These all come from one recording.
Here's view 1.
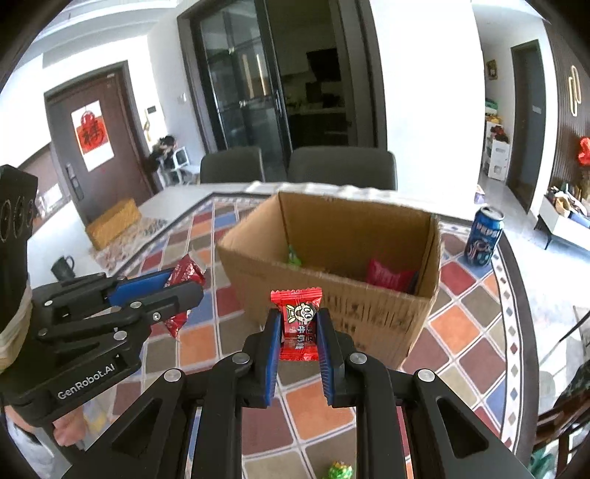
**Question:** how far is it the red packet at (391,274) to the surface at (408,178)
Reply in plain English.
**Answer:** Best guess: 1191 millimetres.

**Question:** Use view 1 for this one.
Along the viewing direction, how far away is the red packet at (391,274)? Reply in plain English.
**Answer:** That's 300 millimetres.

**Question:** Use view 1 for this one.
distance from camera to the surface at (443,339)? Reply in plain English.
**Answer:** The camera is 259 millimetres from the surface at (443,339).

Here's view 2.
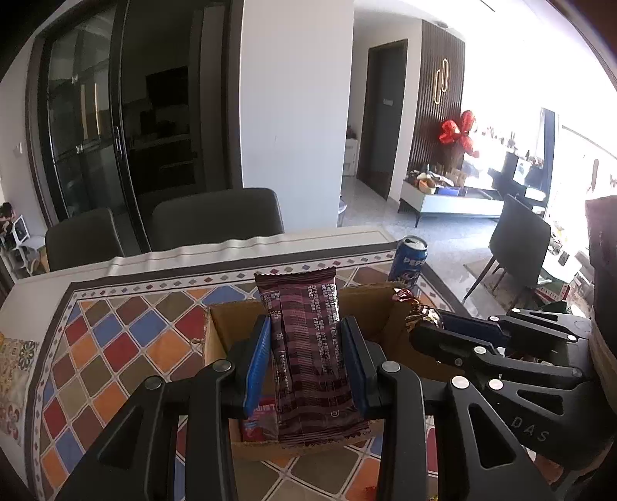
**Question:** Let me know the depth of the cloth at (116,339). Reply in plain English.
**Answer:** Around 328 millimetres.

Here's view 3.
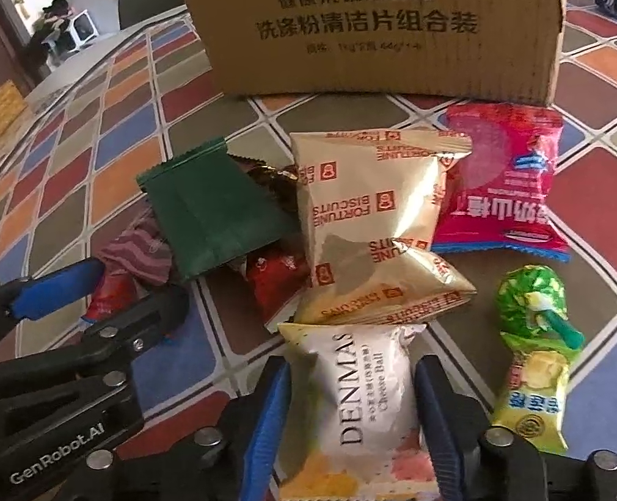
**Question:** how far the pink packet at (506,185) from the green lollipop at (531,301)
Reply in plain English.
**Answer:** Looks like 49 millimetres.

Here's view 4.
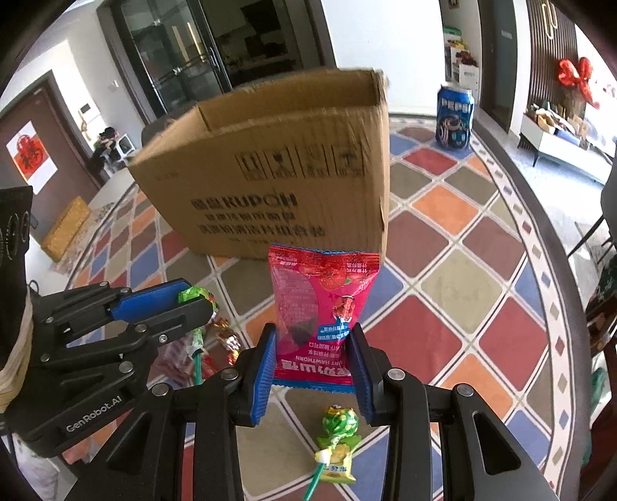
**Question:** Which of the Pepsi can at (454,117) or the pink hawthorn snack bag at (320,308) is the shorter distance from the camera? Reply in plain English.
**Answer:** The pink hawthorn snack bag, I think.

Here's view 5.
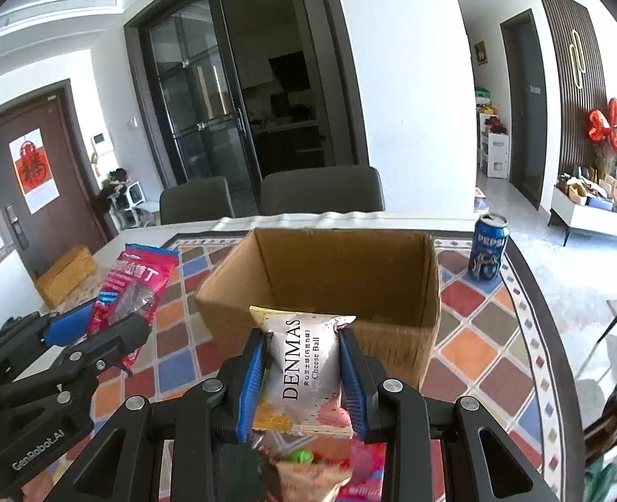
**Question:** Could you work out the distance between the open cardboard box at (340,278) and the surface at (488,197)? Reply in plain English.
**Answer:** Roughly 2778 millimetres in a straight line.

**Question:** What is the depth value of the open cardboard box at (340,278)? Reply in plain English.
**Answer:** 350 millimetres, roughly.

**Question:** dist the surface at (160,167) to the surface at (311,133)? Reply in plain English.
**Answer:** About 2011 millimetres.

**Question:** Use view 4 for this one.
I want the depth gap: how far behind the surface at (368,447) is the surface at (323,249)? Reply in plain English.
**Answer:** 76 millimetres, approximately.

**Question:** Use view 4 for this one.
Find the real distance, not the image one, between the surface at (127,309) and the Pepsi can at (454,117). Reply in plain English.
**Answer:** Roughly 446 millimetres in a straight line.

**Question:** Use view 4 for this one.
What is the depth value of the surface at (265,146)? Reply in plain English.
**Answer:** I'd say 131 millimetres.

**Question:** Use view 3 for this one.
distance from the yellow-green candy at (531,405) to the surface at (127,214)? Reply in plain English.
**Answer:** It comes to 243 millimetres.

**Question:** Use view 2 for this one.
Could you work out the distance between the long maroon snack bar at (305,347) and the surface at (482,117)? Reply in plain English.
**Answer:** 3362 millimetres or so.

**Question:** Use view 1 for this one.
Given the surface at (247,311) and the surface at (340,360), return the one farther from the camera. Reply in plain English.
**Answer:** Farther: the surface at (247,311)

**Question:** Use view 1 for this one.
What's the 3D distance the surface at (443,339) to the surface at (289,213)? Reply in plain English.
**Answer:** Just about 302 millimetres.

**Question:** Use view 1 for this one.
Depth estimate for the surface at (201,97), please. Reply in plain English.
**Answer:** Around 1507 millimetres.

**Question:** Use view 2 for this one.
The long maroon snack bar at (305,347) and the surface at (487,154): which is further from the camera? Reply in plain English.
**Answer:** It's the surface at (487,154).

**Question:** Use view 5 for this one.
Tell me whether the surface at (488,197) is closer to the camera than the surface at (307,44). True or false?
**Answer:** false

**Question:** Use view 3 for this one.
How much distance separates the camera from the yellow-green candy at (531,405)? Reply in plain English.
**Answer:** Approximately 91 millimetres.

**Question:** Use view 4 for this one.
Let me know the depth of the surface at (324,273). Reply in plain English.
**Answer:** Approximately 110 millimetres.

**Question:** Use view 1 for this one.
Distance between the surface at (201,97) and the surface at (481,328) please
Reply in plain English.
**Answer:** It's about 2245 millimetres.

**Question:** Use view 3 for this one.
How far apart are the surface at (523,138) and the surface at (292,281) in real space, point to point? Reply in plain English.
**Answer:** Roughly 112 millimetres.

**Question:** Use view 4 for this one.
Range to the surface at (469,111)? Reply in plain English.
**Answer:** Around 247 millimetres.

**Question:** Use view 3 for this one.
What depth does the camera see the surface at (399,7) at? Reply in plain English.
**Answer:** Roughly 166 millimetres.

